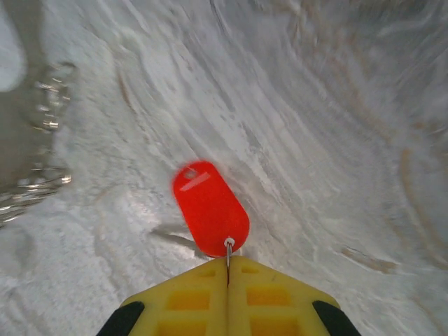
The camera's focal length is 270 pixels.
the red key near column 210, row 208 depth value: 12.0cm
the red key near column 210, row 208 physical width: 2.4cm
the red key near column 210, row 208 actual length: 4.5cm
